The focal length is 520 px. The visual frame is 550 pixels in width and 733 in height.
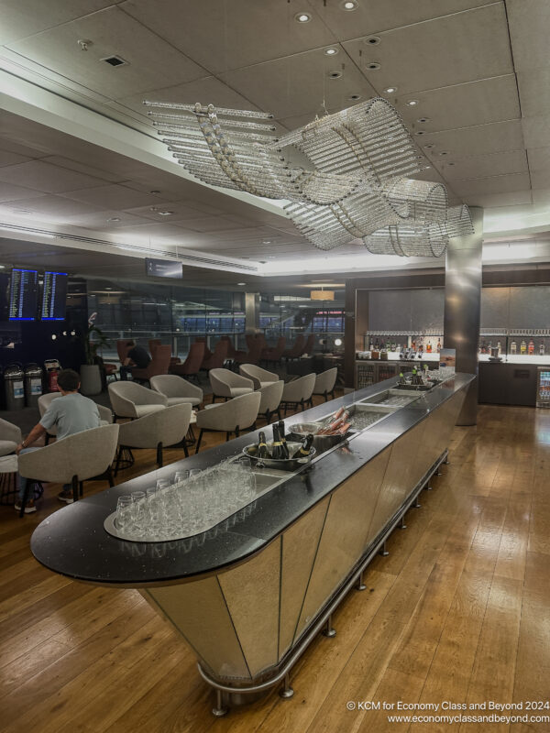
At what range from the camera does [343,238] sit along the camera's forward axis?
4023 millimetres

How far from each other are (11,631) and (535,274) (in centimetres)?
1056

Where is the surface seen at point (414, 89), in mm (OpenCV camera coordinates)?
(1056, -2095, 3934)

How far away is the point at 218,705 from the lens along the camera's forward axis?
2.34m

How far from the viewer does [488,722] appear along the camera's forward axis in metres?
2.29

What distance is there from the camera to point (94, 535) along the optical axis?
203 centimetres

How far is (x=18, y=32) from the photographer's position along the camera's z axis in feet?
10.4

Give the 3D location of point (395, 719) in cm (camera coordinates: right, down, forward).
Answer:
(53, 157, 231)

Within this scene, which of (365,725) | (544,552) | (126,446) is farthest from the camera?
(126,446)

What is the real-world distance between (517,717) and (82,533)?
207cm

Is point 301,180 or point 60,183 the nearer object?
point 301,180

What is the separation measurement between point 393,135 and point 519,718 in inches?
111

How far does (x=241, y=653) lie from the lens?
2201 millimetres

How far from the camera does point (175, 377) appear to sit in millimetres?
7836

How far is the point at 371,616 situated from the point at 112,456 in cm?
251

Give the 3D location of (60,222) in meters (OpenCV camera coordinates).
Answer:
(-3.31, -2.22, 8.01)

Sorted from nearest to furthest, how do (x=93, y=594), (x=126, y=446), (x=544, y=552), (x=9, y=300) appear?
(x=93, y=594)
(x=544, y=552)
(x=126, y=446)
(x=9, y=300)

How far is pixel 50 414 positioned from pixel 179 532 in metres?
2.97

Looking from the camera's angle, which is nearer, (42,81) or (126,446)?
(42,81)

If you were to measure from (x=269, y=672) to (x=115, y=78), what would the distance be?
3.87m

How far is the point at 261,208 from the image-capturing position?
6.81 m

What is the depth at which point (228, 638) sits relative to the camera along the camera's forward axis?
2.13 meters

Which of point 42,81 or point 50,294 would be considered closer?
point 42,81
